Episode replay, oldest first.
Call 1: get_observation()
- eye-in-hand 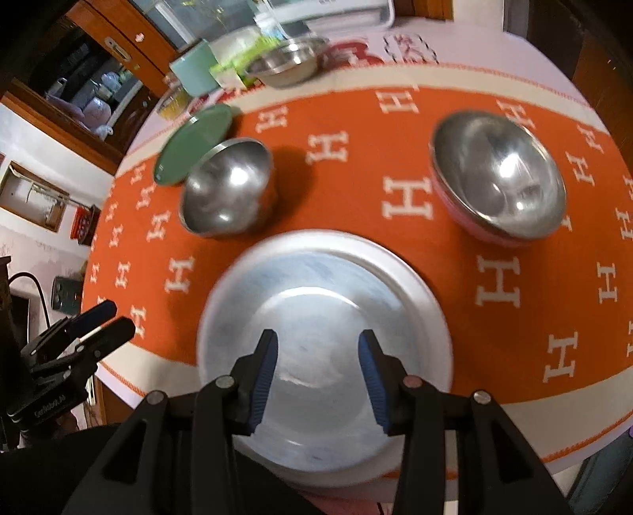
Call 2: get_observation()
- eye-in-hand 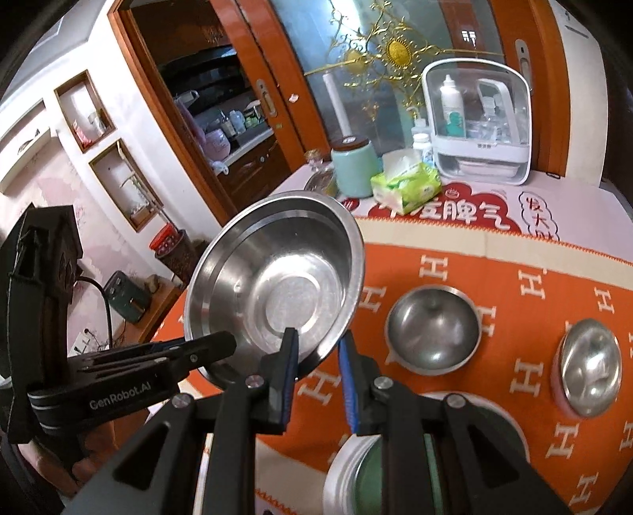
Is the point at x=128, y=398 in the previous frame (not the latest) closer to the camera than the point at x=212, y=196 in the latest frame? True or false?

True

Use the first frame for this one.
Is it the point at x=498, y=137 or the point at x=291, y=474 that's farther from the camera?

The point at x=291, y=474

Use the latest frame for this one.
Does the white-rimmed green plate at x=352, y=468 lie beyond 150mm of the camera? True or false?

True

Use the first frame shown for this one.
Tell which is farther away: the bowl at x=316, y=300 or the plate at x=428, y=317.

The bowl

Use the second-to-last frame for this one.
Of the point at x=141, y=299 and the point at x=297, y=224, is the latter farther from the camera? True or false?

False

